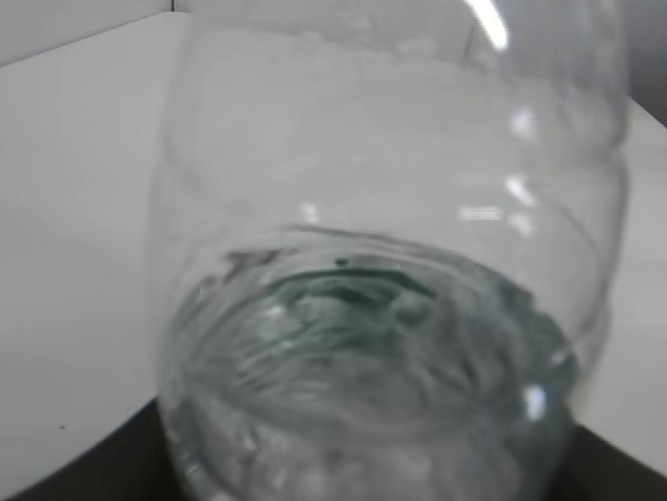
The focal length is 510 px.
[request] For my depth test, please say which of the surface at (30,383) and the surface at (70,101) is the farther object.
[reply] The surface at (70,101)
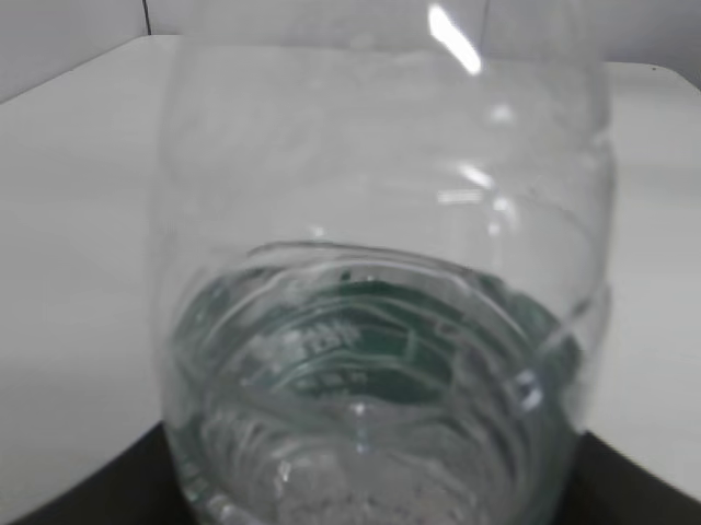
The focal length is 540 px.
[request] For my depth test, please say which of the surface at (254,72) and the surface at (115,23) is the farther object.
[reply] The surface at (115,23)
